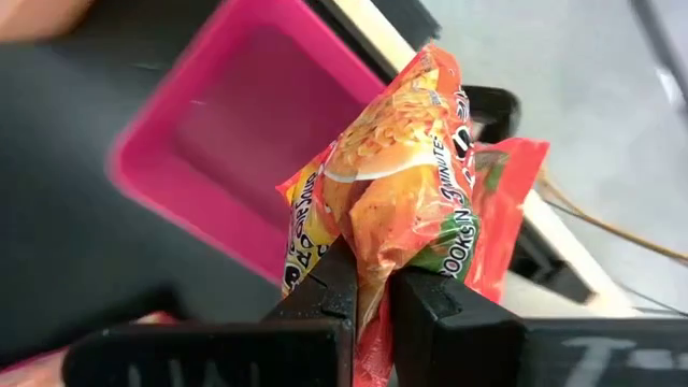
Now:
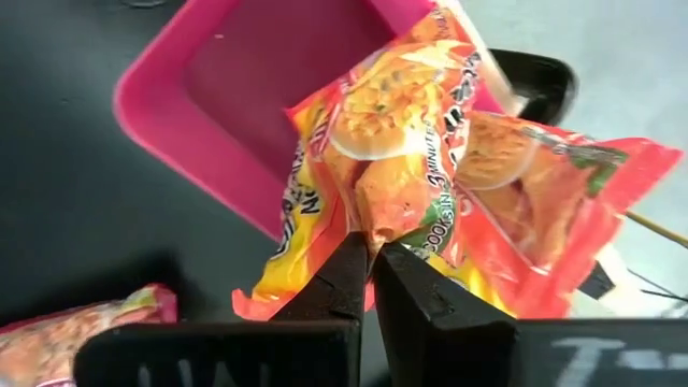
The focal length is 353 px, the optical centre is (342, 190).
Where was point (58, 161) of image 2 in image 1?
[74, 204]
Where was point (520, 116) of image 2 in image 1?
[477, 139]
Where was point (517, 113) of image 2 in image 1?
[474, 136]
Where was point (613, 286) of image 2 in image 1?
[595, 294]
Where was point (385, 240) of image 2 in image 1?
moved
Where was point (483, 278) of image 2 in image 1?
hidden
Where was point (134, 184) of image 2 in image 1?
[140, 221]
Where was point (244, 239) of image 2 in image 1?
[240, 267]
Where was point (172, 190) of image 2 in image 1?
[173, 225]
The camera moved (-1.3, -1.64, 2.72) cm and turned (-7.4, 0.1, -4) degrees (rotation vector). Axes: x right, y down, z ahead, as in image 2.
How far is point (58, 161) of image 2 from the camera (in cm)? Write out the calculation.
Match in image 1: (74, 204)
Lens distortion: small
With the camera's turn undone = (74, 204) rotated by (7.4, -0.1, 4) degrees = (73, 139)
Disparity in y = 139 - 161 = -22 px
Pixels from centre = 139 - 190 = -51 px
Depth = (focal length × move down - pixels from centre × move ahead) / disparity = (353 × (-1.64) - (-51) × 2.72) / (-22) = (-578.92 - (-138.72)) / (-22) = -440.2 / (-22) = 20.0 cm
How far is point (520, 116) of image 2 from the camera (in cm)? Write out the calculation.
Match in image 1: (477, 139)
Lens distortion: small
With the camera's turn undone = (477, 139) rotated by (7.4, -0.1, 4) degrees = (485, 101)
Disparity in x = 485 - 520 = -35 px
Pixels from centre = 485 - 342 = 143 px
Depth = (focal length × move right - pixels from centre × move ahead) / disparity = (353 × (-1.3) - 143 × 2.72) / (-35) = (-458.9 - 388.96) / (-35) = -847.86 / (-35) = 24.2 cm
